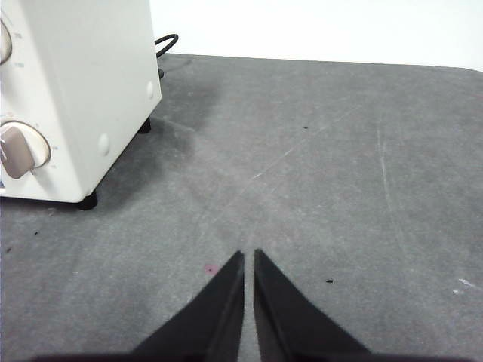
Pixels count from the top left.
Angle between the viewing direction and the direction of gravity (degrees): 54 degrees
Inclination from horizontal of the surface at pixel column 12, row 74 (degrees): 88 degrees
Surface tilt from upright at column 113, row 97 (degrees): 1 degree
